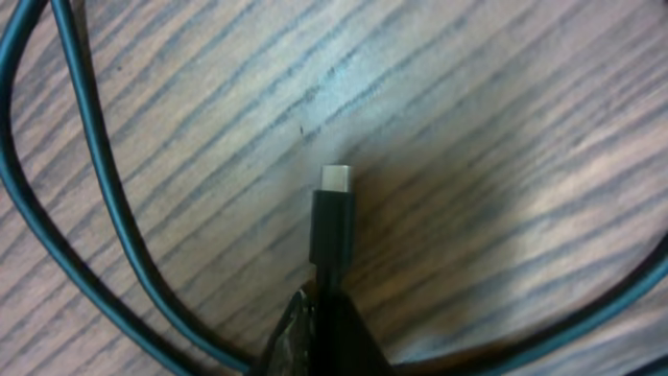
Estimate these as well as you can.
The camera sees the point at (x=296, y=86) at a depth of 9.8cm.
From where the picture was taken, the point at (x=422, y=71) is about 9.5cm away.
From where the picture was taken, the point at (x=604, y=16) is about 9.0cm away.
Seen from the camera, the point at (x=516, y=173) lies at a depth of 9.4cm.
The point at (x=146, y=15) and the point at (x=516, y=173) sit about 11.8cm from each other.
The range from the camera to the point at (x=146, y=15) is 10.2cm.
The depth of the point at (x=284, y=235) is 10.1cm.
